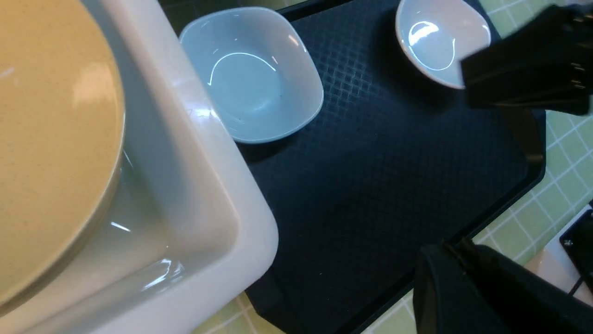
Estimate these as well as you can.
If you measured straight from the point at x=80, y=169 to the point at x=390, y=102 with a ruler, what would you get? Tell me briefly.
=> 13.4 in or so.
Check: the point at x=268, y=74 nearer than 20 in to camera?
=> yes
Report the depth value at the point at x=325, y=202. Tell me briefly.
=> Its depth is about 16.1 in.
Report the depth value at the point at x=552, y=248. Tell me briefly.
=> I'd say 20.3 in.
